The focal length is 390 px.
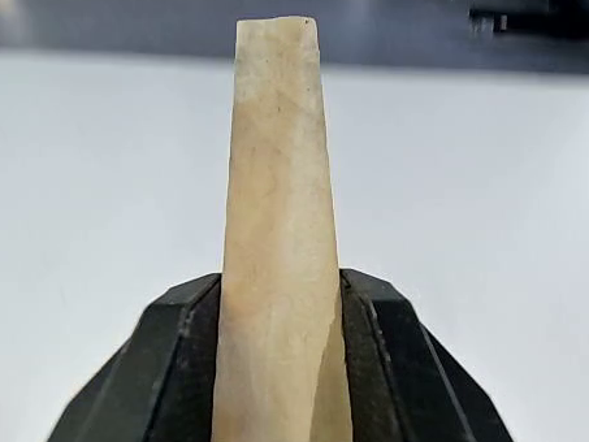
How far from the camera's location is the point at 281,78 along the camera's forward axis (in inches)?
4.83

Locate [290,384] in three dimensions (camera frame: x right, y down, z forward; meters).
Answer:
(-0.001, 0.033, 0.078)

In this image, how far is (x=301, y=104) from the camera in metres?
0.12

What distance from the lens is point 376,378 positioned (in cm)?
5.9

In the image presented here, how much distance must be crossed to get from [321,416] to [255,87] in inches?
3.61

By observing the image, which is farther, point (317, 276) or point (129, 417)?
point (317, 276)

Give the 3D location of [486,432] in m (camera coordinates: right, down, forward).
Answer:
(0.025, 0.028, 0.051)

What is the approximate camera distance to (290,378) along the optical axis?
7.8 cm

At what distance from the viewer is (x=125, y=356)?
6.0cm

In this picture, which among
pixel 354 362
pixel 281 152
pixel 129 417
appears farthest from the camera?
pixel 281 152

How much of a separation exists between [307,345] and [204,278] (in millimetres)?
28

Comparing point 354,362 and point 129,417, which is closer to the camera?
point 129,417

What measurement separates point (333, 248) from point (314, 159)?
2.7 cm

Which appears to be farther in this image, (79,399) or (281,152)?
(281,152)

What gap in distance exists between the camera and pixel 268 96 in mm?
119

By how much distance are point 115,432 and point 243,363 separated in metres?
0.03

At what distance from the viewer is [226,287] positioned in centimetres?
9.0

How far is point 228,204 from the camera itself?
0.10 metres

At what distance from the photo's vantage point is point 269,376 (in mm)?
78

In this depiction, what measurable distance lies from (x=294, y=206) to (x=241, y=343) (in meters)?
0.04

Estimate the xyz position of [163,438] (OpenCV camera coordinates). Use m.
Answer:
(-0.018, 0.030, 0.051)

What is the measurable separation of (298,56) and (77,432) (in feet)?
0.38

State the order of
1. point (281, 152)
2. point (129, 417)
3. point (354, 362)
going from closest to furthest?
1. point (129, 417)
2. point (354, 362)
3. point (281, 152)
